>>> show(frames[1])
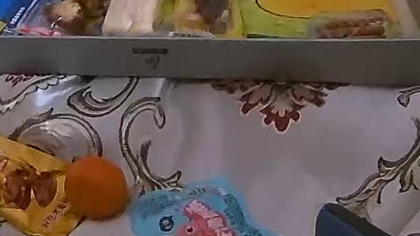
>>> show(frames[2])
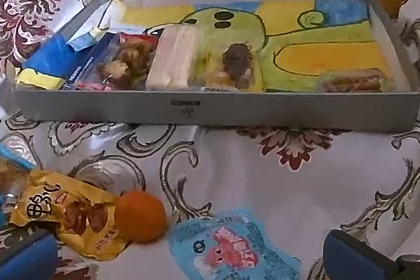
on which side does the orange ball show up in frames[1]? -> left
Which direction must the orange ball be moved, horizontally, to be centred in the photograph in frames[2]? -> right
